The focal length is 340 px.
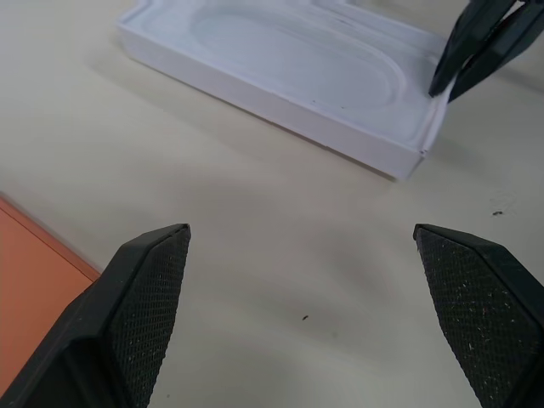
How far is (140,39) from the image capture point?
188 mm

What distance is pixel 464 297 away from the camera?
77 millimetres

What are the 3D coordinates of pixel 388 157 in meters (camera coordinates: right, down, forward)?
(0.057, -0.024, 0.167)

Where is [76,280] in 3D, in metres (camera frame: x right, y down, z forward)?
(-0.080, 0.031, 0.134)

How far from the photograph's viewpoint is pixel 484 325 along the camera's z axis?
0.069 m

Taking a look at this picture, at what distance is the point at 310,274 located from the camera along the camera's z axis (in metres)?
0.144

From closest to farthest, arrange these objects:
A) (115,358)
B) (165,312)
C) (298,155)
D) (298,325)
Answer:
(115,358) → (165,312) → (298,325) → (298,155)

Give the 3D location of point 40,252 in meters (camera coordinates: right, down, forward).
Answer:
(-0.098, 0.020, 0.139)

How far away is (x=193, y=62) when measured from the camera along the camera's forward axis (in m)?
0.182

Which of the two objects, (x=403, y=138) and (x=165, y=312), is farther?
(x=403, y=138)

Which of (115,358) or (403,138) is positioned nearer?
(115,358)

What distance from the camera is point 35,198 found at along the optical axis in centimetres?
15.3

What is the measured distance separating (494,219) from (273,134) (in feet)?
0.410

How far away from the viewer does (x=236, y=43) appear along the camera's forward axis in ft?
0.656

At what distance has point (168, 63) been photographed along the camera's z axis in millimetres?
191

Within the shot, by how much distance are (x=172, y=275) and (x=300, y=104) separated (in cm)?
11.4

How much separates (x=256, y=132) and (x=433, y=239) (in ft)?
0.389

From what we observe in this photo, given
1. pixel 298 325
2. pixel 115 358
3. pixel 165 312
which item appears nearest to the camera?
pixel 115 358

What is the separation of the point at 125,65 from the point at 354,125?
0.462 feet

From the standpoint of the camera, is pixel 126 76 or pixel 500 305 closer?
pixel 500 305

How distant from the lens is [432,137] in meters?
0.165

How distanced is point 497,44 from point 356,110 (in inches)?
2.77

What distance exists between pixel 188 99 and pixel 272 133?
0.174 feet
